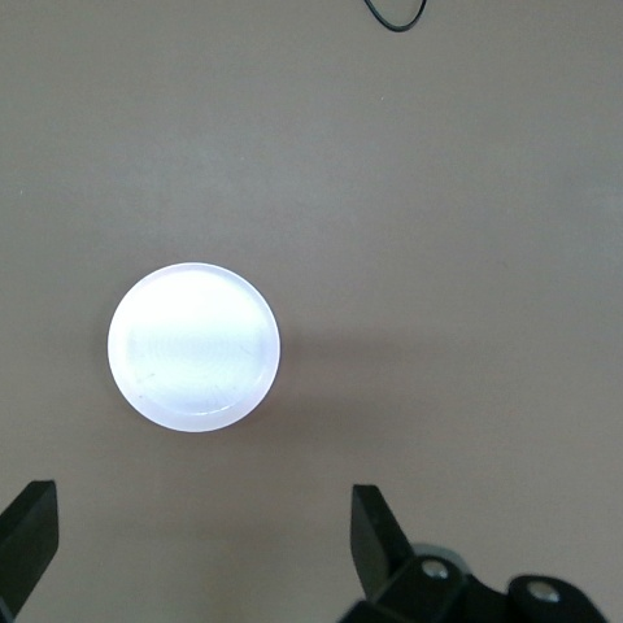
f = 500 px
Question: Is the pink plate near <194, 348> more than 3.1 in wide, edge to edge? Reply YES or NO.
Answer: YES

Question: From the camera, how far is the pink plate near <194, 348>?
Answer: Roughly 55.5 cm

